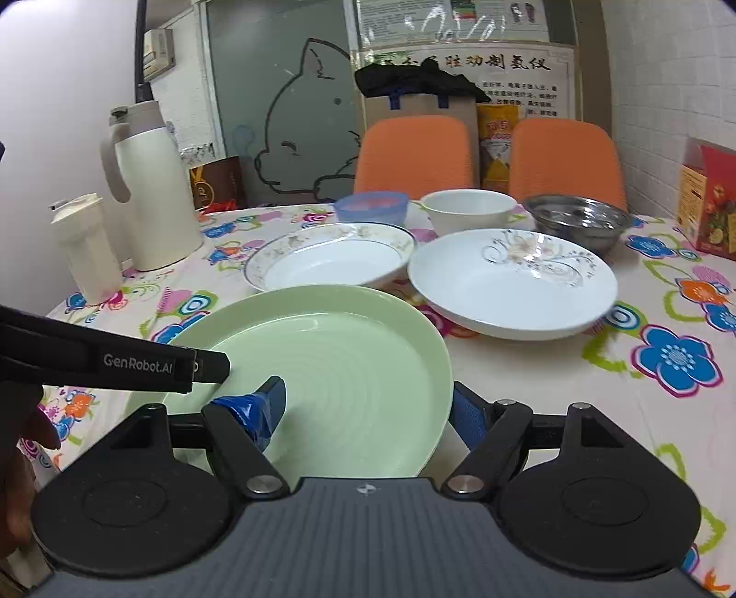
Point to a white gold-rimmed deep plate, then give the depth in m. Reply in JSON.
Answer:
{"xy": [329, 260], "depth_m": 0.377}

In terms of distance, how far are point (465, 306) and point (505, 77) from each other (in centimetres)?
127.1

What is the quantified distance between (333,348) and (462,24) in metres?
1.440

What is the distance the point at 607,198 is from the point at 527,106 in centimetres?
58.6

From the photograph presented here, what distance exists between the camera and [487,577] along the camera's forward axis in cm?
3.3

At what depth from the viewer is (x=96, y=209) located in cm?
33.3

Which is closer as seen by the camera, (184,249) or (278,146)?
(184,249)

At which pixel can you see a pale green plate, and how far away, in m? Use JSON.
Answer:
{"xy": [331, 368], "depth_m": 0.162}

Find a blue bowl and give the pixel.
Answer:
[371, 207]

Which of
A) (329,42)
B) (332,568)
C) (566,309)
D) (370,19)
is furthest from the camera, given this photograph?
(329,42)

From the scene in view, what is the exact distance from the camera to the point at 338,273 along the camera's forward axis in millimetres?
349

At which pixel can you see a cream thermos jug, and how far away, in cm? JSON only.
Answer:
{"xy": [150, 193], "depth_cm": 39.6}

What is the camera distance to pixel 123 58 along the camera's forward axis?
475 mm

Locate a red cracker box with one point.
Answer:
(711, 198)

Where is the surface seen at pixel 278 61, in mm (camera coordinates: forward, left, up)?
(1314, 432, 1142)

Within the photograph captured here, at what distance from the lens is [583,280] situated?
262 millimetres

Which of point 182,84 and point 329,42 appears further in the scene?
point 182,84

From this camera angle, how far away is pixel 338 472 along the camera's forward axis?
117 mm

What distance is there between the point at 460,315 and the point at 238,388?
0.140m

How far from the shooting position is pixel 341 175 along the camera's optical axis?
1.554 meters

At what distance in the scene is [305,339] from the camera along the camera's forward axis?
0.182 m

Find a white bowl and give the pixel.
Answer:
(467, 209)

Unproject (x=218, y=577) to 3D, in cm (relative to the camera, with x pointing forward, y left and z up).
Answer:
(3.2, 2.0, -3.8)
